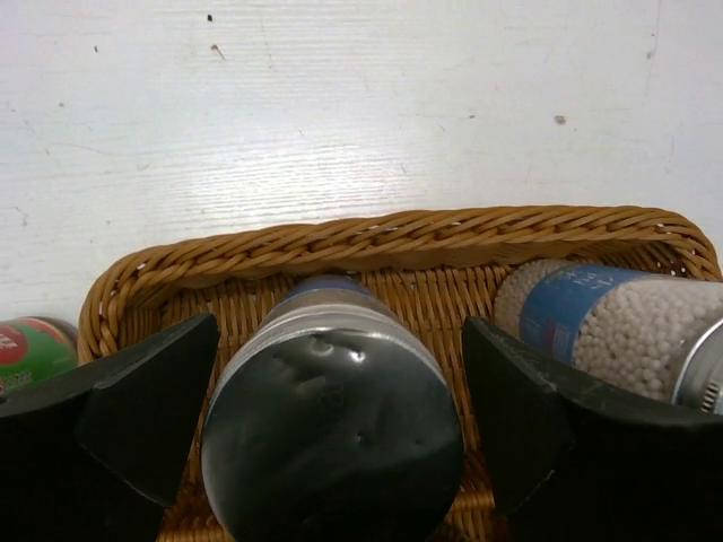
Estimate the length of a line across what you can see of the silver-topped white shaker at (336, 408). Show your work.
Real span ≈ 5.2 cm
Edges: (209, 408), (455, 408)
Span in the image = 455 - 209 = 246 px
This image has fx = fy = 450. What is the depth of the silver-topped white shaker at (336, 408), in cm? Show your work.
Depth = focal length × real span / span in the image = 450 × 5.2 / 246 = 9.5 cm
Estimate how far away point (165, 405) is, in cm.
11.1
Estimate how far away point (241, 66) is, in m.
0.25
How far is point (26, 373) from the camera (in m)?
0.18
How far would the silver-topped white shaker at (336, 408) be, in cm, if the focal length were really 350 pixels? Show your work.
Depth = focal length × real span / span in the image = 350 × 5.2 / 246 = 7.4 cm
